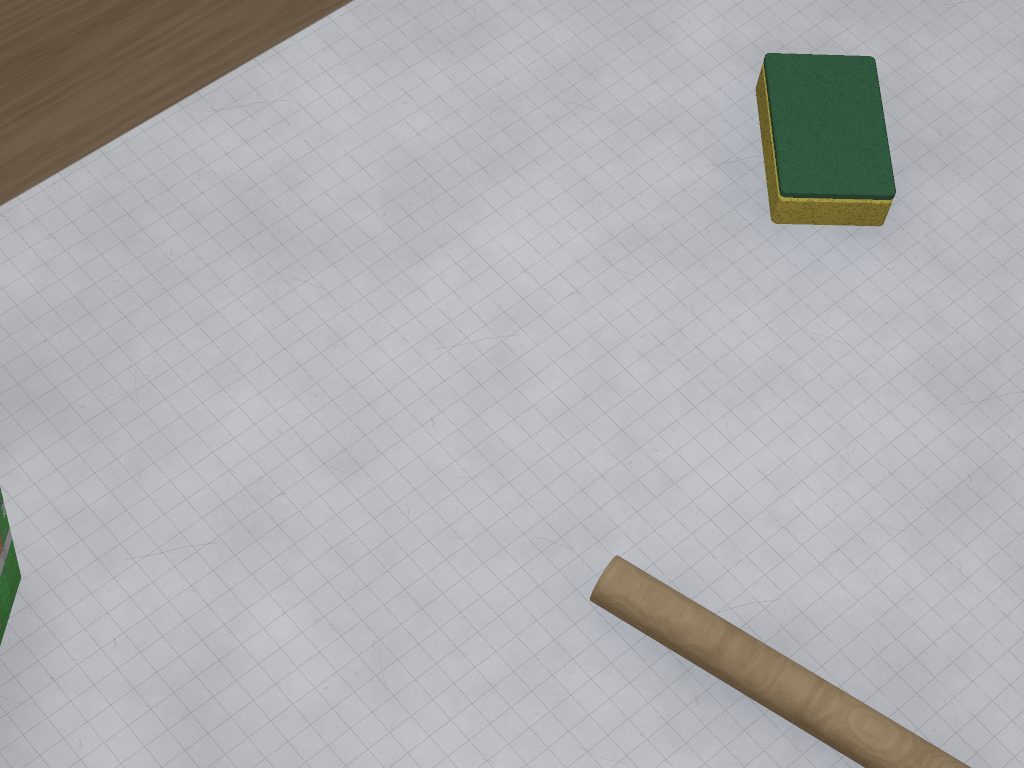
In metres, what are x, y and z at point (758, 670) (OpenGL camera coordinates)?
(0.113, -0.131, -0.987)

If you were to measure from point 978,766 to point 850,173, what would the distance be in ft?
1.051

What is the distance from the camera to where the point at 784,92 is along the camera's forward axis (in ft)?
3.807

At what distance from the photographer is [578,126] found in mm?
1175

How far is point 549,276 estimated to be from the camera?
3.678ft

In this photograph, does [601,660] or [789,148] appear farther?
[789,148]

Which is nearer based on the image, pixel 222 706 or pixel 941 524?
pixel 222 706

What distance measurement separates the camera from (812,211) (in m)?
1.141

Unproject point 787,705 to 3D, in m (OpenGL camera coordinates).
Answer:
(0.125, -0.146, -0.985)

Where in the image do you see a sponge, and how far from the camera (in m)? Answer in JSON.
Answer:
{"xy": [824, 140], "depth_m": 1.145}

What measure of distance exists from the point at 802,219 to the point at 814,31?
0.138 meters

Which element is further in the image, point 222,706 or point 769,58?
point 769,58

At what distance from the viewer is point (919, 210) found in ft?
3.823

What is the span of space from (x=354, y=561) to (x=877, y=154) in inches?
14.09

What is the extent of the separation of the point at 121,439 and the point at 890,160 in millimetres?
426

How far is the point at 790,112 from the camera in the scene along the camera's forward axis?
115.3cm

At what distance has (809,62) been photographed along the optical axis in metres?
1.173

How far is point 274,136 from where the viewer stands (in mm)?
1153
